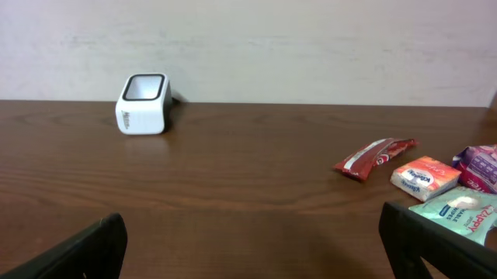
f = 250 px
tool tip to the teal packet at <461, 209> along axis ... 147 mm
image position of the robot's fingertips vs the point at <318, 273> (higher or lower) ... Higher
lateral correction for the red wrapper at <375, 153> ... Right by 195 mm
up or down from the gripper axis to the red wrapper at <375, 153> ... Down
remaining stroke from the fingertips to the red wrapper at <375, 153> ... 268 mm
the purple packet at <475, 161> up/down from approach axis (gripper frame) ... Down by 97 mm
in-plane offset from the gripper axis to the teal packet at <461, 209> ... Right by 236 mm; down by 114 mm
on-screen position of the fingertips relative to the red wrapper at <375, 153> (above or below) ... Below
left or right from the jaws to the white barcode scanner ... Left
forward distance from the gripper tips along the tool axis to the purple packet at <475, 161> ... 224 mm
